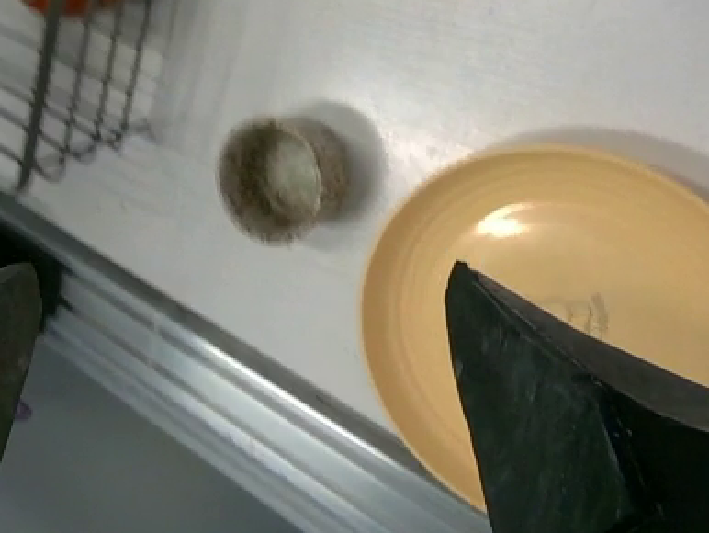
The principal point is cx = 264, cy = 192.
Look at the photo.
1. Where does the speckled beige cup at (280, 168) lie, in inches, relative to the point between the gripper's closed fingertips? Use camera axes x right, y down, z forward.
(0.6, -1.3, 11.5)
